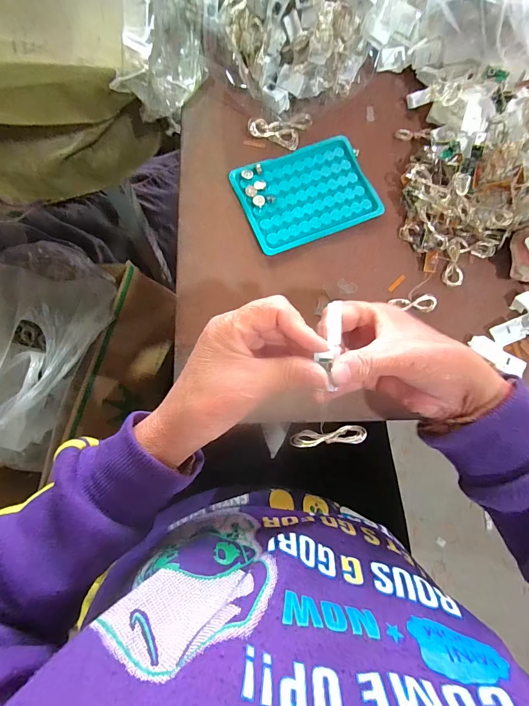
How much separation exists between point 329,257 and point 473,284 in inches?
5.78

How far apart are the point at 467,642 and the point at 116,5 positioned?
56.1cm

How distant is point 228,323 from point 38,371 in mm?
291

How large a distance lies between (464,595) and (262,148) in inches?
46.80

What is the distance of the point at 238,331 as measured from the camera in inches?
8.31

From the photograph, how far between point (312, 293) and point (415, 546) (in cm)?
99.9

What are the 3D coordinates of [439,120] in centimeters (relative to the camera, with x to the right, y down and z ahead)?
(18.2, -24.1, 36.3)

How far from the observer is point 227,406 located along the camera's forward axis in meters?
0.219

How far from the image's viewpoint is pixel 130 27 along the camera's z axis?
32.4 centimetres

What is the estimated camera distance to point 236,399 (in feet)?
0.720

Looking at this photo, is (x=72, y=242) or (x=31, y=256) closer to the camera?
(x=31, y=256)

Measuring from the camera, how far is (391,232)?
0.351 m

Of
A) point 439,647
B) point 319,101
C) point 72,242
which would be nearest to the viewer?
point 439,647

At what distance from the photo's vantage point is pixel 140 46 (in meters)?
0.317

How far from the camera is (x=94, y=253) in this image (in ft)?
2.427

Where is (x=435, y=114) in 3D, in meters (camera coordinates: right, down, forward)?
(0.179, -0.249, 0.366)

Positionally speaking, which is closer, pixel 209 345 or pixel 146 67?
pixel 209 345

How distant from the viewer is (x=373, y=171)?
0.369 metres

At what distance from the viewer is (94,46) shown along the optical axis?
1.044ft

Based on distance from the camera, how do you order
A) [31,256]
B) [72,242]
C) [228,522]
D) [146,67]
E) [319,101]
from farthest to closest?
[72,242], [31,256], [319,101], [146,67], [228,522]

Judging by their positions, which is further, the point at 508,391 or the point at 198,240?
the point at 198,240

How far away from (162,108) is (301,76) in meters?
0.140

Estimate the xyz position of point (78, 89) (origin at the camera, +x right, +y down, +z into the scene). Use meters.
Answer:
(-0.171, -0.242, 0.322)
